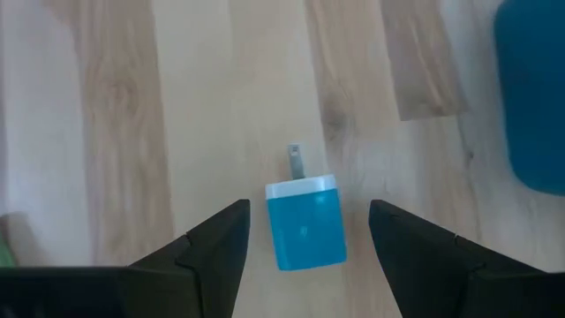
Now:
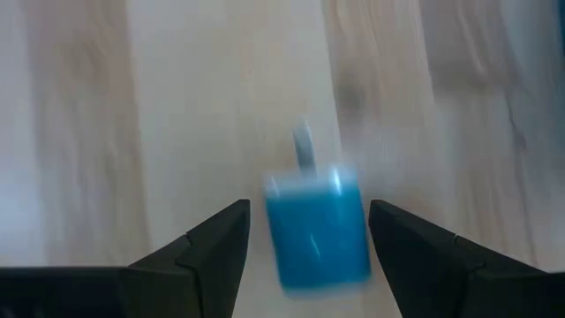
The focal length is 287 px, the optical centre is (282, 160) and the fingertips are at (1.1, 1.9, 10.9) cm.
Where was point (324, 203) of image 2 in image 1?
[312, 202]
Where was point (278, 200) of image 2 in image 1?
[275, 201]
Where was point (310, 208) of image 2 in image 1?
[300, 204]
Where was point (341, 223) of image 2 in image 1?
[326, 218]
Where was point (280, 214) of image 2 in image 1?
[277, 212]
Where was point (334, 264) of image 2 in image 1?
[320, 250]
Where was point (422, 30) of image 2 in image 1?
[390, 69]
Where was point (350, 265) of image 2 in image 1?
[332, 250]
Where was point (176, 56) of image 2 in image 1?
[196, 91]
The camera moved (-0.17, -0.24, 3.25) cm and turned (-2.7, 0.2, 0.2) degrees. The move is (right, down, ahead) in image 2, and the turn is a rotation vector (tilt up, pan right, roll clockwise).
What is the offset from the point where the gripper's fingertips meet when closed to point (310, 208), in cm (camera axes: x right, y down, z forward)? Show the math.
Same point in image 1: (300, 204)
Lens distortion: small
With the camera's turn undone = (300, 204) rotated by (2.7, -0.2, -0.2) degrees = (299, 190)
Parallax in y = 190 − 208 = -18 px
Pixels from centre = 190 − 160 = 30 px
Depth = (focal length × move down − pixels from centre × move ahead) ÷ parallax = (287 × (-0.24) − 30 × 3.25) ÷ (-18) = (-68.88 − 97.5) ÷ (-18) = -166.38 ÷ (-18) = 9.2 cm
Right of the camera = (x − centre x) × depth ÷ focal length = (310 − 282) × 9.2 ÷ 287 = 0.9 cm
Down from the camera = (y − centre y) × depth ÷ focal length = (208 − 160) × 9.2 ÷ 287 = 1.5 cm
Offset = (right, down, depth) − fingertips = (0.9, 1.5, 9.2) − (1.1, 1.9, 10.9) = (-0.2, -0.4, -1.7) cm
Between the fingers? yes
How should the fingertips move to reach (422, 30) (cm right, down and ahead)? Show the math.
Same point in image 1: (390, 69)
Lens distortion: small
With the camera's turn undone = (390, 69) rotated by (2.7, -0.2, -0.2) degrees = (390, 54)
Parallax in x = 390 − 422 = -32 px
Pixels from centre = 390 − 282 = 108 px
Depth = (focal length × move right − pixels from centre × move ahead) ÷ parallax = (287 × (-0.17) − 108 × 3.25) ÷ (-32) = (-48.79 − 351) ÷ (-32) = -399.79 ÷ (-32) = 12.5 cm
Right of the camera = (x − centre x) × depth ÷ focal length = (422 − 282) × 12.5 ÷ 287 = 6.1 cm
Down from the camera = (y − centre y) × depth ÷ focal length = (30 − 160) × 12.5 ÷ 287 = -5.7 cm
Offset = (right, down, depth) − fingertips = (6.1, -5.7, 12.5) − (1.1, 1.9, 10.9) = (5.0, -7.6, 1.6) cm
Between the fingers? no
